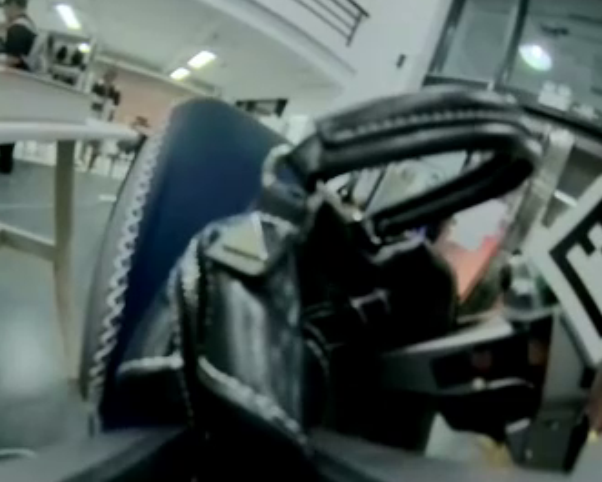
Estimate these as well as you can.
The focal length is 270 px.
The segment joining the spot at (35, 264) and the chair near (160, 237) has a length of 1.4 meters.
Between the spot at (70, 70) and the chair near (160, 237), the one that comes first in depth is the chair near (160, 237).
The spot at (35, 264) appears at a camera distance of 0.9 meters.
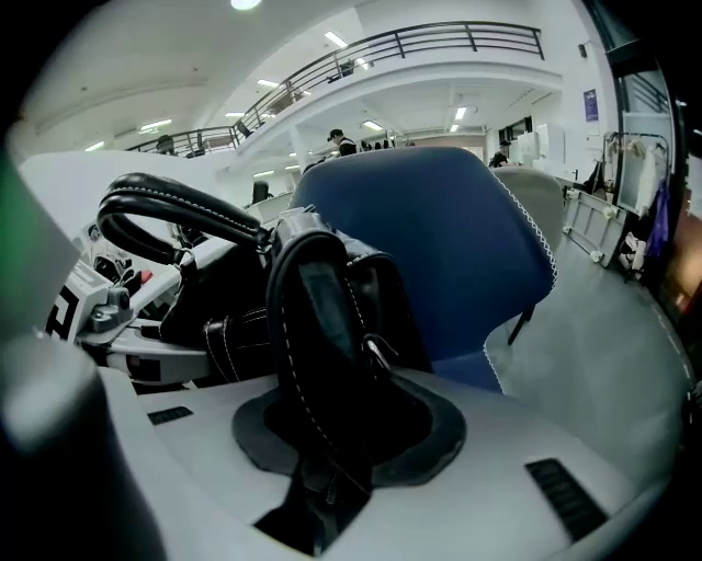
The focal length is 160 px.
The segment joining the spot at (500, 339) and the spot at (410, 253) has a length of 0.3 meters.
Between the spot at (487, 382) and the spot at (394, 231), the one that comes first in depth is the spot at (394, 231).
The spot at (388, 235) appears at a camera distance of 0.2 meters.
